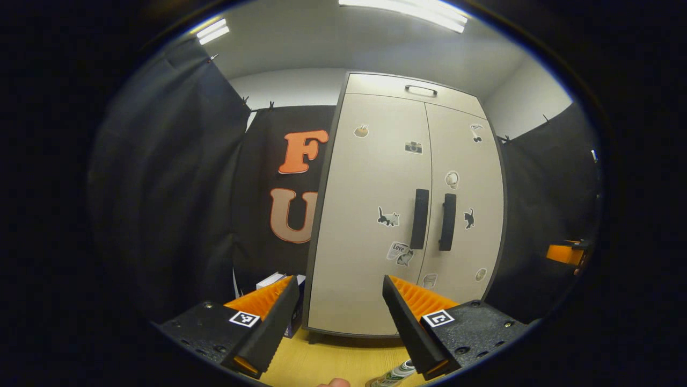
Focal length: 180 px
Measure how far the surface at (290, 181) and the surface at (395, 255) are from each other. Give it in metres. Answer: approx. 0.740m
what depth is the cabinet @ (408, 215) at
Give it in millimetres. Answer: approx. 371mm
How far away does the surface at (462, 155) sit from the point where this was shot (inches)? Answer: approx. 14.9in
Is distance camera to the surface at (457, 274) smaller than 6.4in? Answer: no
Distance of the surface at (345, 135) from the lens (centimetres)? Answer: approx. 42.4cm
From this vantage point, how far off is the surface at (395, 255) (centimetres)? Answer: approx. 36.0cm
